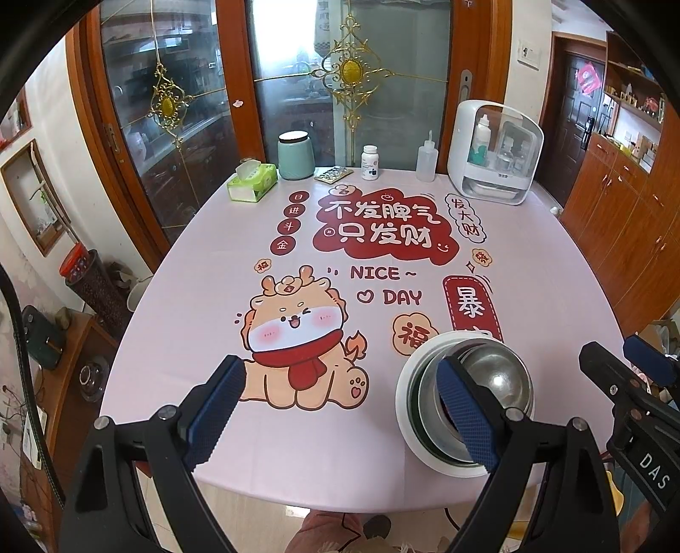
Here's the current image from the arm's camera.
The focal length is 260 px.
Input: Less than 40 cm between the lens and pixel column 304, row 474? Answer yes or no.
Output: yes
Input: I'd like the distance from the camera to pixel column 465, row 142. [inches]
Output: 22.2
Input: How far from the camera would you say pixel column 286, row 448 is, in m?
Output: 0.297
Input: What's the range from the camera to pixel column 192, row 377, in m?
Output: 0.360
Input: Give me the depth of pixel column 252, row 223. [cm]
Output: 61.2
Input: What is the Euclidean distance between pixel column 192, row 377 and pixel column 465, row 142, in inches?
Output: 32.2
